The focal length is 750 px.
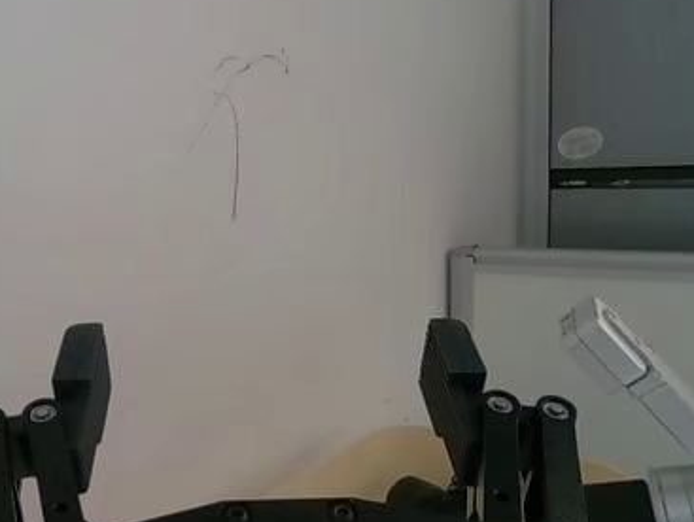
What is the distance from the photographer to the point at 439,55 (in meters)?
1.023

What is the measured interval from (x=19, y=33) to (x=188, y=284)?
236mm

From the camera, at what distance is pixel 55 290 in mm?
479

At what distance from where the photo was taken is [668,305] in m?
0.957

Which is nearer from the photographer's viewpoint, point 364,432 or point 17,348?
point 17,348

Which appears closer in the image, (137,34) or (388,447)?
(137,34)

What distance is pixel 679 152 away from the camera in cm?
130.6

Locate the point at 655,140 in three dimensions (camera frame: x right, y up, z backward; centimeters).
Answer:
(51.3, 20.1, -131.9)

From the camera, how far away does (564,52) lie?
4.472 ft

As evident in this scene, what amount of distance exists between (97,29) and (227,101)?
0.500ft

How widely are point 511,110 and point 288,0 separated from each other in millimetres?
668

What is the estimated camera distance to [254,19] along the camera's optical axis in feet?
2.180

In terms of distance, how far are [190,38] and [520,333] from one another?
0.650 metres

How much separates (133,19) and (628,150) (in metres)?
1.026

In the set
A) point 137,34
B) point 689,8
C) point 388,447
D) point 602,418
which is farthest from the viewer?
point 689,8

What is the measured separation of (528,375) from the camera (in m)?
1.054

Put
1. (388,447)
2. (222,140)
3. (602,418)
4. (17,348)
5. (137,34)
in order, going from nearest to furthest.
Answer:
(17,348)
(137,34)
(222,140)
(388,447)
(602,418)

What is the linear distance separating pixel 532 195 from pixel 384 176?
0.567 metres

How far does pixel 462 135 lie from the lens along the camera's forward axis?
110.3 cm

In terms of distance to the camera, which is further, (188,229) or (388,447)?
(388,447)

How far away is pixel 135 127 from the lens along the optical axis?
1.776 ft

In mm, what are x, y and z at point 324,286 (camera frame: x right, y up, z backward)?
(-25, -27, -792)

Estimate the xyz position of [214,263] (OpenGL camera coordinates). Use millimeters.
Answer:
(-114, -3, -631)
